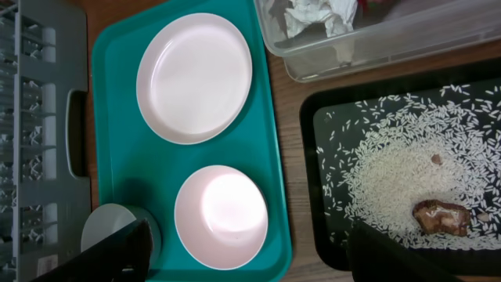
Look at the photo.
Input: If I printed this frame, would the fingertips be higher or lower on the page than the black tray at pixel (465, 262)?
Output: higher
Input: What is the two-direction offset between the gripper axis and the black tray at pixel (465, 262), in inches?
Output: right by 8 inches, down by 6 inches
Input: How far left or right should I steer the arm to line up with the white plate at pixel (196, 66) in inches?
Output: left by 3 inches
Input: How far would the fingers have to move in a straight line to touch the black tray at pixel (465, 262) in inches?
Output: 11 inches
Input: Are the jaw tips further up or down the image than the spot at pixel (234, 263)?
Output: up
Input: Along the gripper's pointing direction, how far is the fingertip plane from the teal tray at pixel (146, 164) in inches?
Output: 11 inches
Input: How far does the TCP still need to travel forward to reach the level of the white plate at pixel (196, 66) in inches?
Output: 12 inches
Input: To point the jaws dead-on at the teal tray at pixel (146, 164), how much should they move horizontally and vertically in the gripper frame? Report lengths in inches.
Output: left by 6 inches, down by 5 inches
